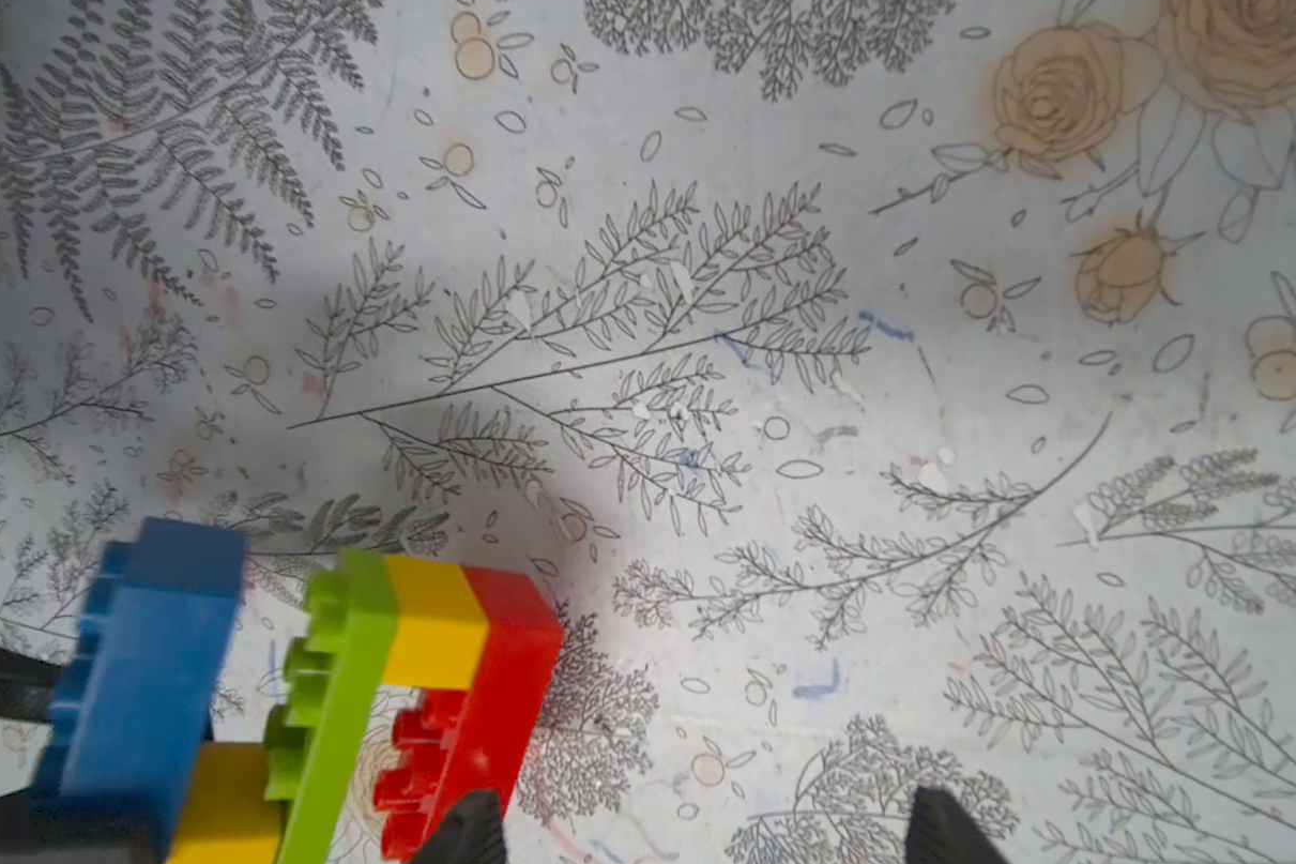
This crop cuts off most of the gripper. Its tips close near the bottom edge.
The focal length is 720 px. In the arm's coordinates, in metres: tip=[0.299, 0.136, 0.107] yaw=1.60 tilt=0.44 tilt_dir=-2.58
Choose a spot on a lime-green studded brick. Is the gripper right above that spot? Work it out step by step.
Lime-green studded brick: at (353, 614)
Going straight down, the gripper lands at: (792, 595)
Offset right in the image: about -0.081 m
Offset up in the image: about 0.008 m, after correcting for the viewing angle (in raw pixels, the point is below the landing spot)
Image right, in the arm's axes = (cos(yaw), sin(yaw)) = (cos(1.60), sin(1.60)) = (-0.029, 1.000)
Image up, in the arm's axes = (-sin(yaw), cos(yaw)) = (-1.000, -0.029)
Move = offset right * image right + offset up * image up = -0.081 * (-0.029, 1.000) + 0.008 * (-1.000, -0.029) = (-0.006, -0.081) m
New position = tip + move = (0.299, 0.136) + (-0.006, -0.081) = (0.293, 0.055) m
Distance to move = sqrt((-0.006)^2 + (-0.081)^2) = 0.081 m
Lined up (within 0.02 m)? 0.081 >= 0.02, so no
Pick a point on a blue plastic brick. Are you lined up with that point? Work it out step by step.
Blue plastic brick: at (132, 698)
Going straight down, the gripper lands at: (792, 595)
Offset right in the image: about -0.111 m
Offset up in the image: about -0.002 m
Image right, in the arm's axes = (cos(yaw), sin(yaw)) = (cos(1.60), sin(1.60)) = (-0.029, 1.000)
Image up, in the arm's axes = (-sin(yaw), cos(yaw)) = (-1.000, -0.029)
Move = offset right * image right + offset up * image up = -0.111 * (-0.029, 1.000) + (-0.002) * (-1.000, -0.029) = (0.005, -0.111) m
New position = tip + move = (0.299, 0.136) + (0.005, -0.111) = (0.304, 0.025) m
Distance to move = sqrt(0.005^2 + (-0.111)^2) = 0.111 m
Lined up (within 0.02 m)? 0.111 >= 0.02, so no
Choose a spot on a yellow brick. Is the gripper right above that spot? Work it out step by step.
Yellow brick: at (225, 845)
Going straight down, the gripper lands at: (792, 595)
Offset right in the image: about -0.106 m
Offset up in the image: about -0.036 m
Image right, in the arm's axes = (cos(yaw), sin(yaw)) = (cos(1.60), sin(1.60)) = (-0.029, 1.000)
Image up, in the arm's axes = (-sin(yaw), cos(yaw)) = (-1.000, -0.029)
Move = offset right * image right + offset up * image up = -0.106 * (-0.029, 1.000) + (-0.036) * (-1.000, -0.029) = (0.039, -0.105) m
New position = tip + move = (0.299, 0.136) + (0.039, -0.105) = (0.338, 0.031) m
Distance to move = sqrt(0.039^2 + (-0.105)^2) = 0.112 m
Lined up (within 0.02 m)? 0.112 >= 0.02, so no
